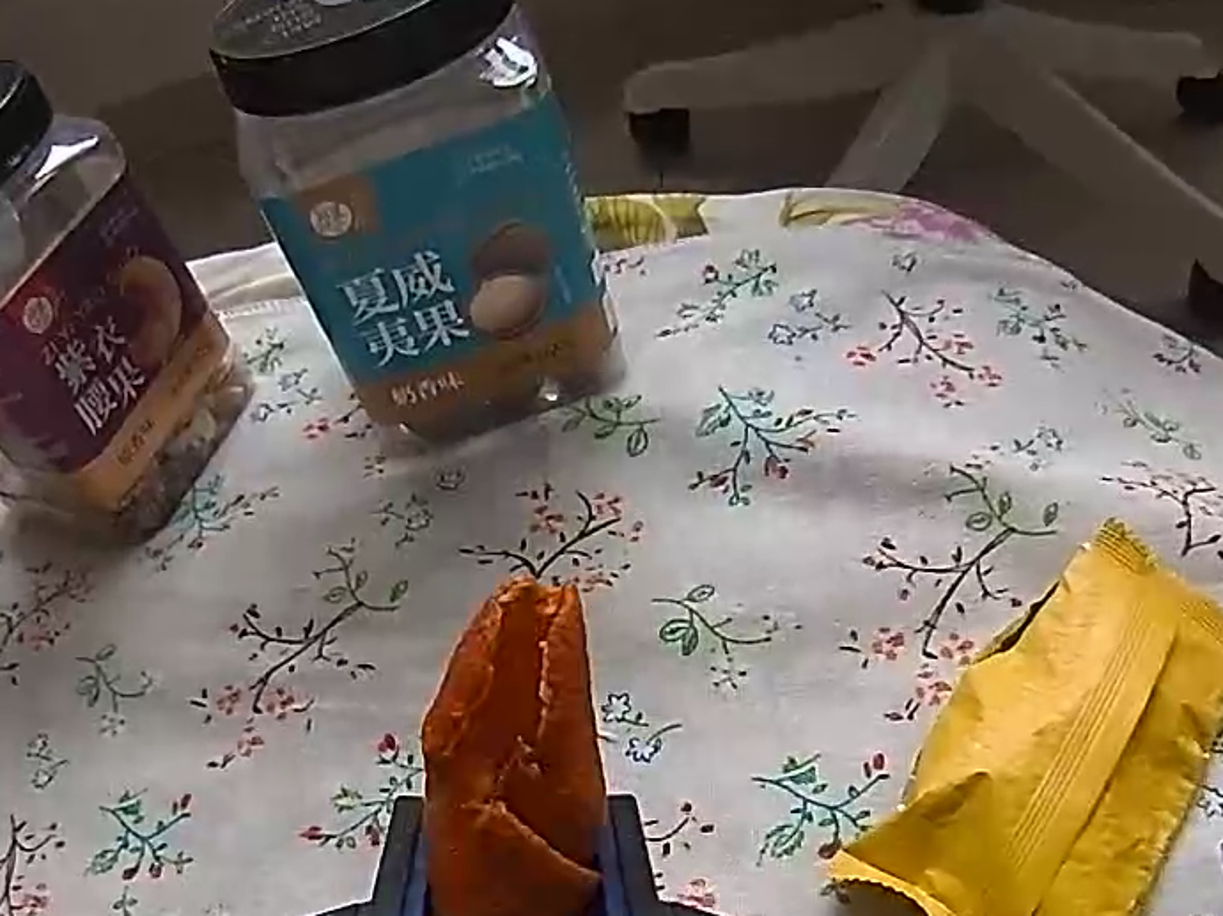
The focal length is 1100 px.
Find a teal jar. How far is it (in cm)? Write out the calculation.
Location: (426, 208)
Edges: (271, 233), (568, 132)
Span in pixels = √((568 − 271)² + (233 − 132)²) = 314 px
True span ≈ 9.3 cm
Depth = focal length × true span / span in pixels = 1100 × 9.3 / 314 = 32.6 cm
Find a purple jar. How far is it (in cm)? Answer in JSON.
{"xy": [45, 332], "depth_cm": 33.1}
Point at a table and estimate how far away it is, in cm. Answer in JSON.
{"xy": [878, 403], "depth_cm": 34.2}
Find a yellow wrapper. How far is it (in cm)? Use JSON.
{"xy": [1055, 792], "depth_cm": 23.4}
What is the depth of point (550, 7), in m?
1.116
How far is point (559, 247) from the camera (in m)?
0.334
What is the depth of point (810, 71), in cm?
80.8
